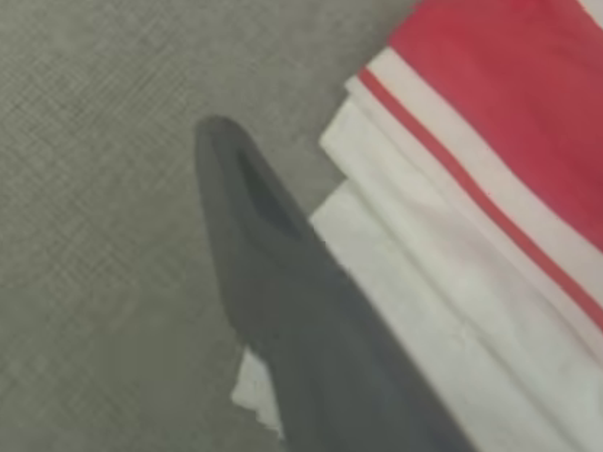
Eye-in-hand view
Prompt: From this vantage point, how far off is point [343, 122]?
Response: about 215 millimeters

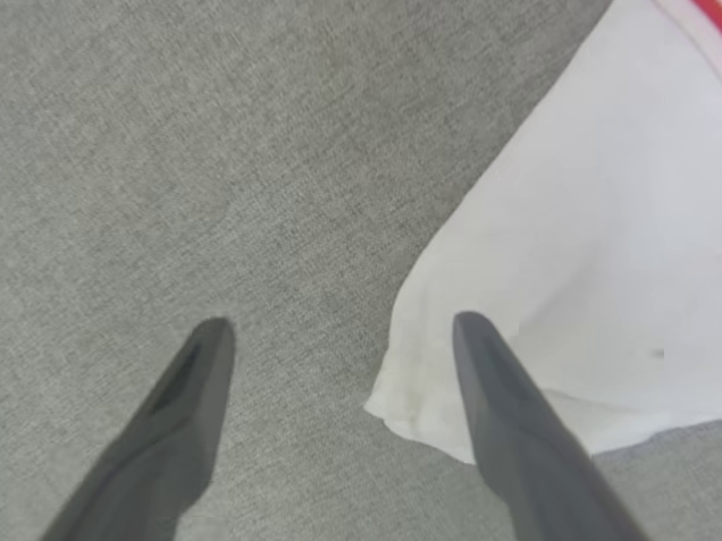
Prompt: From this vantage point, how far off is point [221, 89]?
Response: about 154 millimeters

